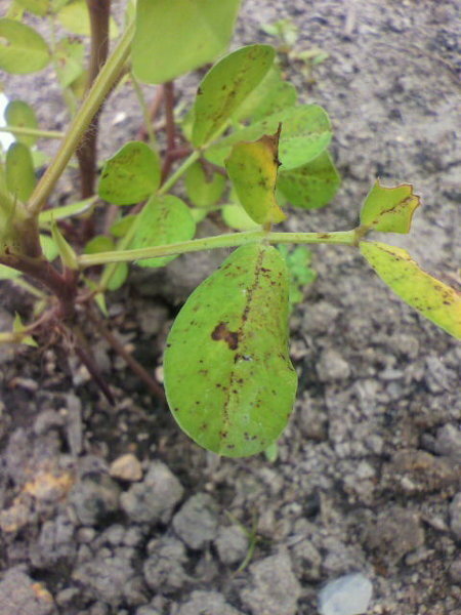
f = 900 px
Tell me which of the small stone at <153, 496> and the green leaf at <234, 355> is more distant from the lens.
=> I think the small stone.
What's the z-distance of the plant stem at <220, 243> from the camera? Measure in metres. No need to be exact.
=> 0.19 m, roughly.
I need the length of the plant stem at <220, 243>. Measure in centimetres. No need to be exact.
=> Approximately 6 cm.
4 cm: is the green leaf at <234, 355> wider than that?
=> no
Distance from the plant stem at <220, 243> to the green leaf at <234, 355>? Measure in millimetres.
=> The distance is about 27 mm.
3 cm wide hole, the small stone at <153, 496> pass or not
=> yes
